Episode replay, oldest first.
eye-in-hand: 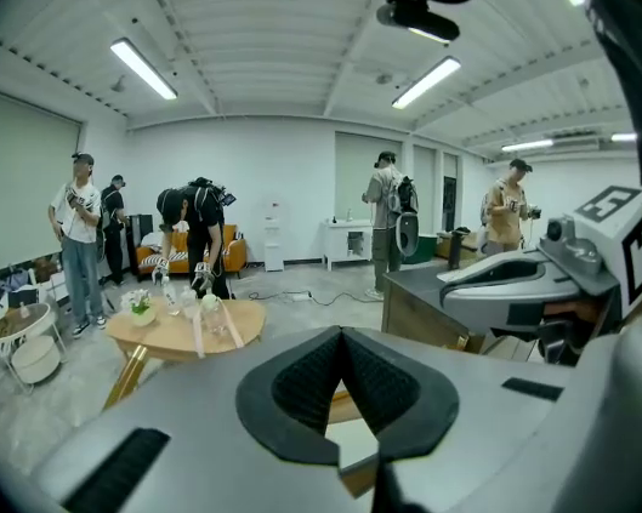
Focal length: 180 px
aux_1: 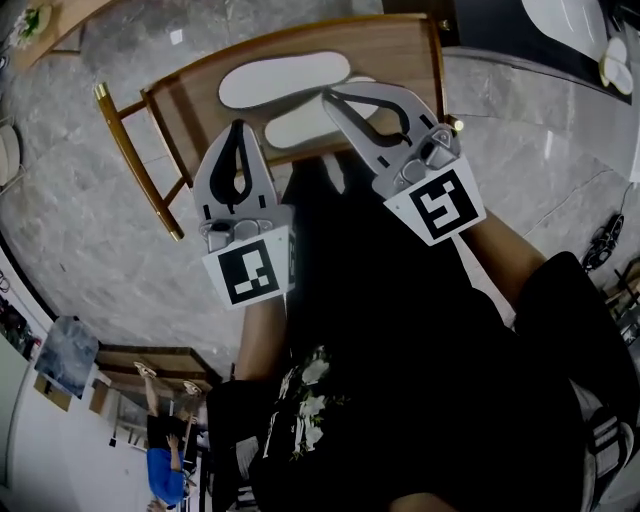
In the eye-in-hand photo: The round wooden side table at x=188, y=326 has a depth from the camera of 84 centimeters.
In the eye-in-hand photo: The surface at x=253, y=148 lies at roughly 272 centimeters from the camera.
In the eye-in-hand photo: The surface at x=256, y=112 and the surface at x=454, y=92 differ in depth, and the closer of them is the surface at x=454, y=92.
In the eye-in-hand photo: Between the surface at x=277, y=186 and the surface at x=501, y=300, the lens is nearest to the surface at x=501, y=300.
